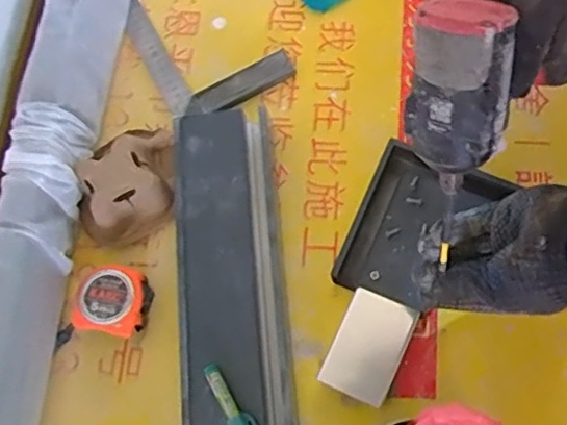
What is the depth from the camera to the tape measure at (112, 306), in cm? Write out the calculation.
Edges: (73, 304), (151, 304)
Real span across the view ≈ 7.3 cm
Span in pixels = 151 - 73 = 78 px
Focal length ≈ 630 px
Depth = focal length · real span / span in pixels = 630 · 7.3 / 78 = 59.0 cm
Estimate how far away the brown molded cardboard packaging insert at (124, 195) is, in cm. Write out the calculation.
Edges: (124, 132), (124, 246)
Real span across the view ≈ 11.3 cm
Span in pixels = 246 - 132 = 114 px
Depth = focal length · real span / span in pixels = 630 · 11.3 / 114 = 62.4 cm
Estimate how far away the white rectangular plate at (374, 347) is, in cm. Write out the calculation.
Edges: (389, 299), (347, 395)
Real span across the view ≈ 9.5 cm
Span in pixels = √((389 - 347)² + (395 - 299)²) = 105 px
Depth = focal length · real span / span in pixels = 630 · 9.5 / 105 = 57.0 cm
